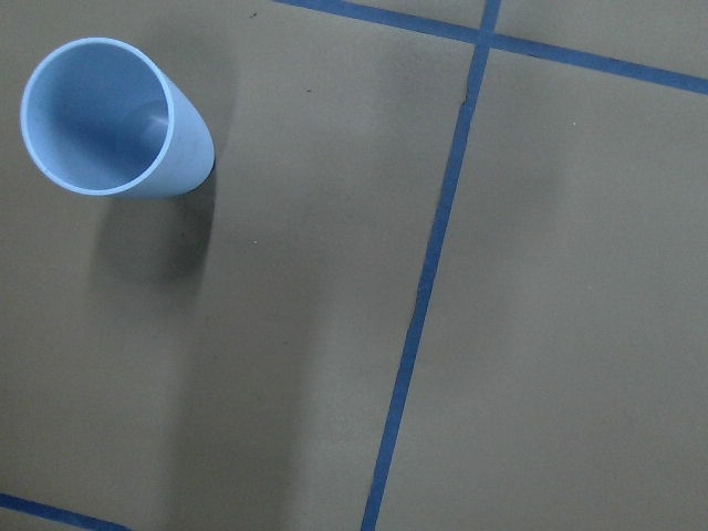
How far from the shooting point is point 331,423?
0.360 m

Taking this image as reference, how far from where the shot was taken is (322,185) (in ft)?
1.164

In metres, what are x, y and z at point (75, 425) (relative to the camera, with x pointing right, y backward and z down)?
(-0.201, -0.366, 0.116)

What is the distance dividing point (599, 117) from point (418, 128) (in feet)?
0.400

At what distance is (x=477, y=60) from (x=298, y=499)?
330 mm

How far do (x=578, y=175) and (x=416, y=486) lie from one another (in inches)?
9.54

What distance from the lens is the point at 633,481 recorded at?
0.353 meters

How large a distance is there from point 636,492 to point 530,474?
74 millimetres

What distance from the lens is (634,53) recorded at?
345 mm

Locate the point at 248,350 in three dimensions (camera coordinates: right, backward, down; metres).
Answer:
(-0.075, -0.360, 0.061)

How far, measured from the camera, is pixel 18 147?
36.2 cm

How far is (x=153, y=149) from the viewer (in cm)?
35.0

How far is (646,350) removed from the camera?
0.350 metres

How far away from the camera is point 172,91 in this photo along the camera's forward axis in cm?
25.6

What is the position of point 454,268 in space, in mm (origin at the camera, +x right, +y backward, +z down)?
(68, -353, 3)

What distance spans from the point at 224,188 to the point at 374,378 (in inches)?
6.67

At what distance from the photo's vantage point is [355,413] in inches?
14.13

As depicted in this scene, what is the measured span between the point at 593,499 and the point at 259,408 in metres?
0.241
